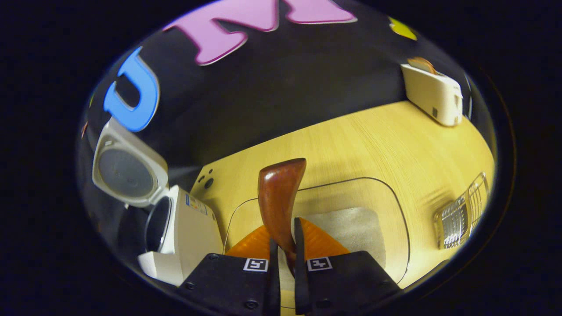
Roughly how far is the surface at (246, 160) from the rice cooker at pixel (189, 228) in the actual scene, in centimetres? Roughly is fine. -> 33 centimetres
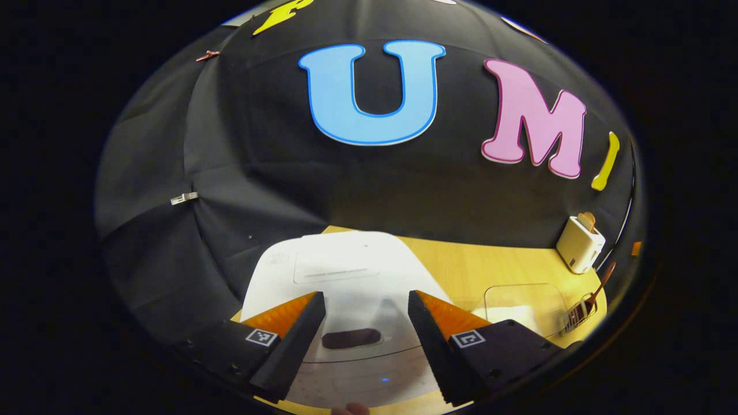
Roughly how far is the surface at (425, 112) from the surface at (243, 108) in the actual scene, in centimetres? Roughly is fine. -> 51 centimetres
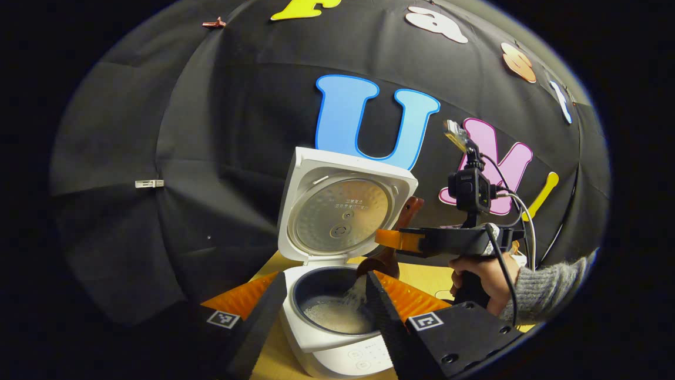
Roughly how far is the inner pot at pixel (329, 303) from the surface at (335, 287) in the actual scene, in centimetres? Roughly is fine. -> 5 centimetres
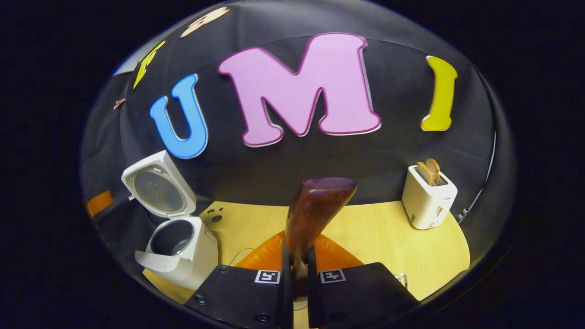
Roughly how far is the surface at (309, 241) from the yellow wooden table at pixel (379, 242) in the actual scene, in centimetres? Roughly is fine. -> 39 centimetres
